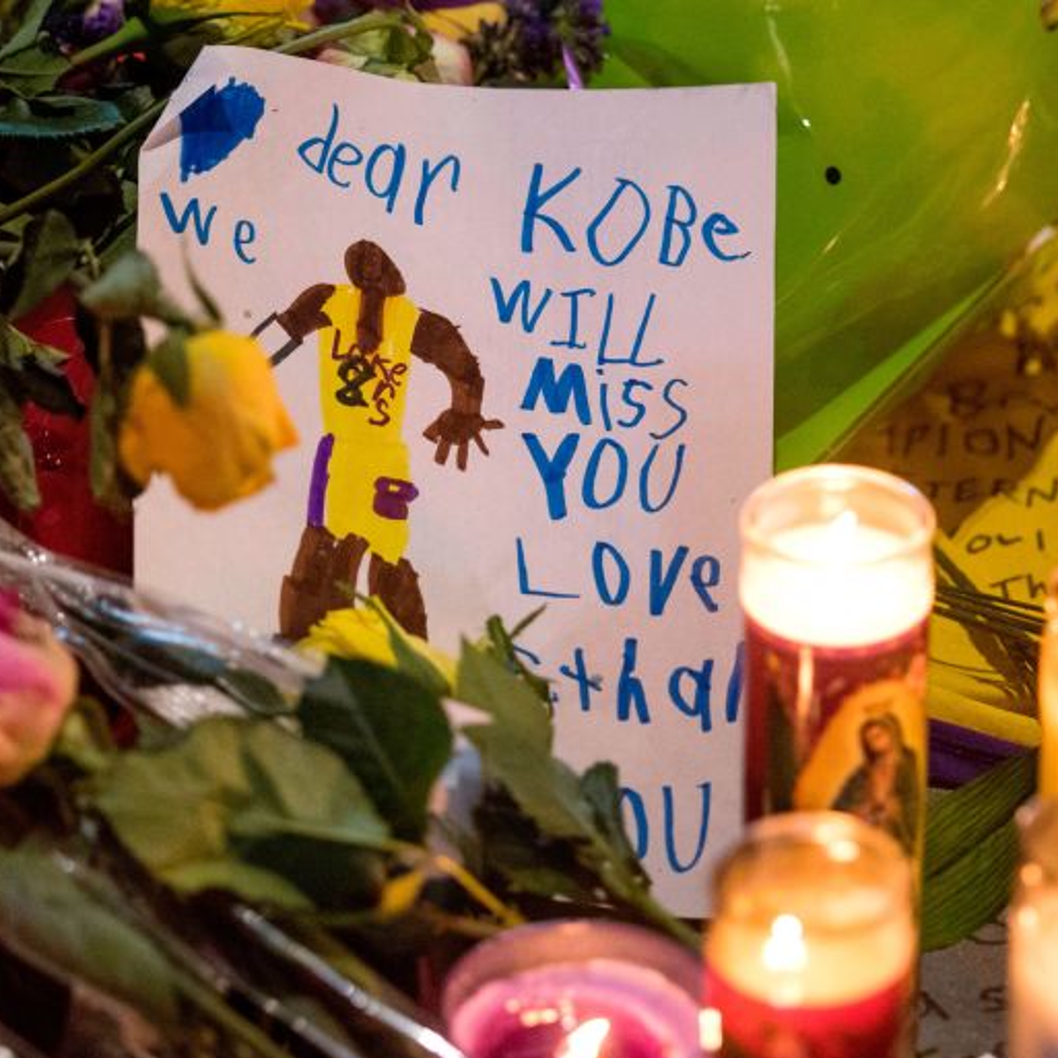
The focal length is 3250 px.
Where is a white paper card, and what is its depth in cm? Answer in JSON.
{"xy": [557, 357], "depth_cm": 122.9}
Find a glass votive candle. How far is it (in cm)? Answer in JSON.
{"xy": [809, 1046], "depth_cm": 87.2}
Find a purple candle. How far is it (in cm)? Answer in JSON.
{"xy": [597, 1048], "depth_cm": 96.9}
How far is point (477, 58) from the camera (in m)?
1.359
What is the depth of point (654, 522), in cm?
121.5
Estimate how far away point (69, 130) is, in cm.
125.6
